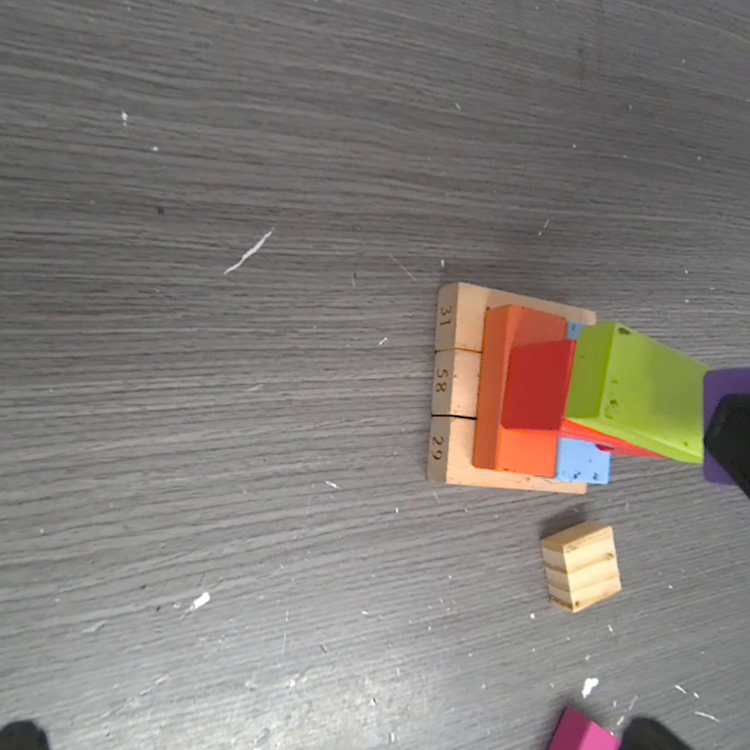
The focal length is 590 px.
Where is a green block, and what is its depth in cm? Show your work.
Location: (636, 386)
Edge pixels: (624, 440), (661, 343)
Apparent size = sqrt((661 - 624)^2 + (440 - 343)^2) = 104 px
Real size: about 3.3 cm
Distance from the camera = focal length * real size / apparent size = 590 * 3.3 / 104 = 18.7 cm
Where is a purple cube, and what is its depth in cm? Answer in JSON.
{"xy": [741, 379], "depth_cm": 16.0}
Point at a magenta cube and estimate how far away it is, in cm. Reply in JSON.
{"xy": [583, 749], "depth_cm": 25.9}
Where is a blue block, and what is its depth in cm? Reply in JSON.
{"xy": [583, 463], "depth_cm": 24.0}
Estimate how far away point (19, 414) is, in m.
0.184
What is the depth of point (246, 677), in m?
0.214
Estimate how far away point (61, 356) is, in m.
0.189
